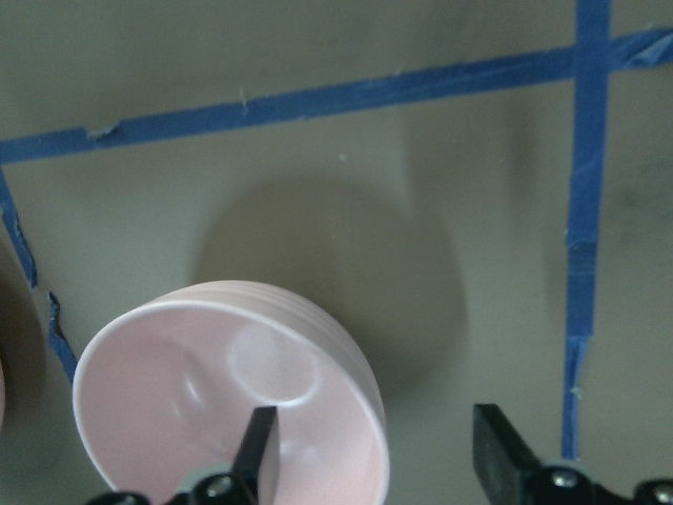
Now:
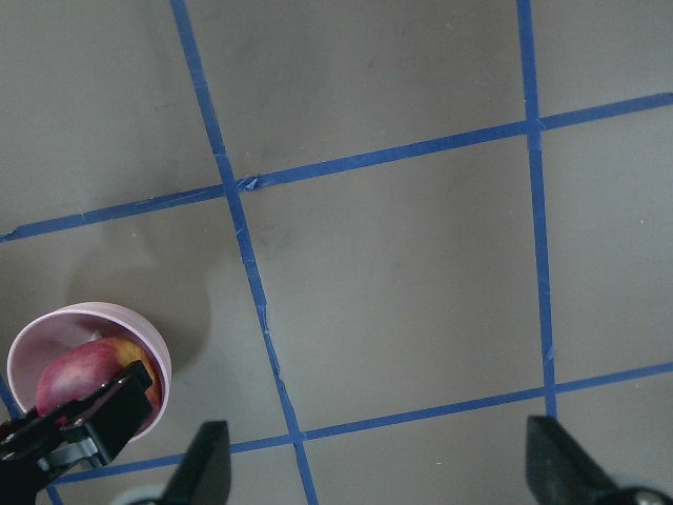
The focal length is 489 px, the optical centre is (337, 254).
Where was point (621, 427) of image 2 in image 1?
out of view
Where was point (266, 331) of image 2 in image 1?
[574, 388]
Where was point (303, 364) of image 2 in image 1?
[631, 461]
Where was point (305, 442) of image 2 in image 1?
out of view
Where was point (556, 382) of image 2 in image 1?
out of view
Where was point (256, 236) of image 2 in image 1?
[618, 184]
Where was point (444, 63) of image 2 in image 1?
out of view
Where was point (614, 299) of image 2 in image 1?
out of view
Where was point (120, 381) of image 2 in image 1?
on the gripper
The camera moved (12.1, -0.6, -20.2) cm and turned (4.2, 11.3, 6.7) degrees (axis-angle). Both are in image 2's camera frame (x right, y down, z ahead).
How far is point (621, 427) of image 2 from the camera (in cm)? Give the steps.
Match in image 1: out of view, so can't triangulate
Depth ≈ 45.1 cm
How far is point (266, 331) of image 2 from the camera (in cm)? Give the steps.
Match in image 1: (574, 388)
Lens distortion: small
Without the rotation = (574, 388) rotated by (-4.2, -11.3, -6.7) degrees = (482, 394)
Disparity in x = 482 - 266 = 216 px
Pixels from centre = 482 - 337 = 145 px
Depth = (focal length × move right - pixels from centre × move ahead) / disparity = (489 × 12.1 - 145 × (-20.2)) / 216 = (5916.9 - (-2929)) / 216 = 8845.9 / 216 = 41.0 cm
